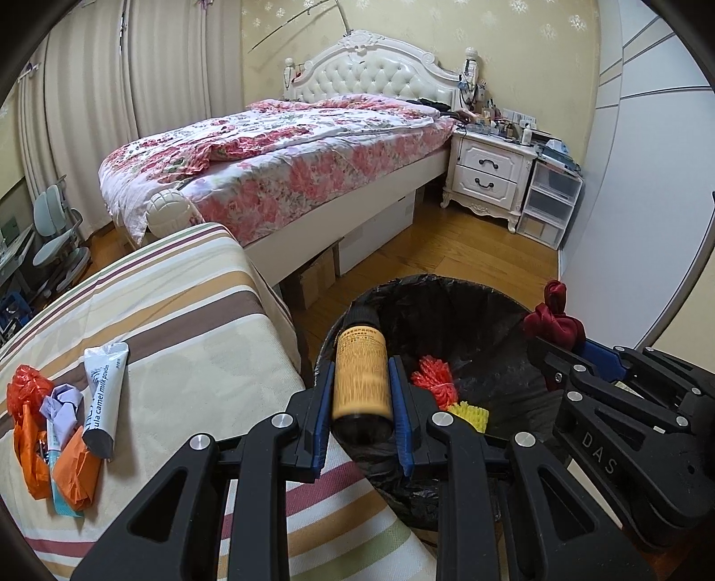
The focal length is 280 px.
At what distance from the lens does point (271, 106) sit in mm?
1756

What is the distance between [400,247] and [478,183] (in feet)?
2.288

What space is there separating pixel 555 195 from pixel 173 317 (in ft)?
5.951

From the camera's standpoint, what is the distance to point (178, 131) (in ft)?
4.364

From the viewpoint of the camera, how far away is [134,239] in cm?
42.2

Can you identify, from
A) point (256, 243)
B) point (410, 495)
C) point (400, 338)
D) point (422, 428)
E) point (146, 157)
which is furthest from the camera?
point (146, 157)

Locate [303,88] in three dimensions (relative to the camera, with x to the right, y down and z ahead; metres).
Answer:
(-0.556, -2.043, 2.019)

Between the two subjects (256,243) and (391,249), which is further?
(391,249)

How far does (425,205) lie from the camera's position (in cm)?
172.1

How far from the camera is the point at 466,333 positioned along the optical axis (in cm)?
33.7

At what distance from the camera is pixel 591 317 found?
60.3 centimetres

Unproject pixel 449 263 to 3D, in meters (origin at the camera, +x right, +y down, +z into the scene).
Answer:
(0.426, -0.178, 1.272)

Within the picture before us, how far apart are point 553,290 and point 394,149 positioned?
3.417 ft

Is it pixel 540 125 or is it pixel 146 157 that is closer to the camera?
pixel 146 157

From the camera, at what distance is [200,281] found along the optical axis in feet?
0.697

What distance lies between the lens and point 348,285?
1151 mm

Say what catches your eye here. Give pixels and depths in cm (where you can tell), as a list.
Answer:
- white nightstand (487, 177): 140.3 cm
- wall (635, 201)
- white tube (105, 398)
- black-lined trash bin (474, 313): 32.3 cm
- striped table (188, 313): 18.4 cm
- brown bottle (361, 371): 10.4 cm

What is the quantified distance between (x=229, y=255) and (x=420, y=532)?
0.943 feet
